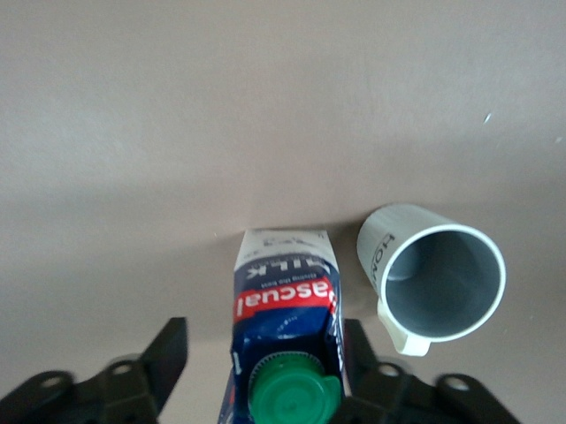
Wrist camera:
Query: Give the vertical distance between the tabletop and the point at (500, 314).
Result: Around 0 mm
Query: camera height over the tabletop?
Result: Around 306 mm
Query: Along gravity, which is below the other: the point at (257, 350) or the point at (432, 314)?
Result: The point at (432, 314)
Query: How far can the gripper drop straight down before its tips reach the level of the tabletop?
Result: Around 158 mm
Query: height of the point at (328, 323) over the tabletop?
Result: Around 181 mm
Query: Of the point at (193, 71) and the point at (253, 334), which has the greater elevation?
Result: The point at (253, 334)
